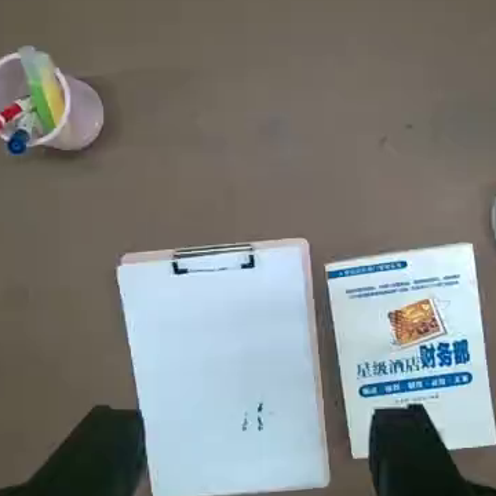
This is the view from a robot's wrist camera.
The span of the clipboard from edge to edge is 22.2 centimetres.
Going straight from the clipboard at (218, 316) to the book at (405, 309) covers 21.9 centimetres.
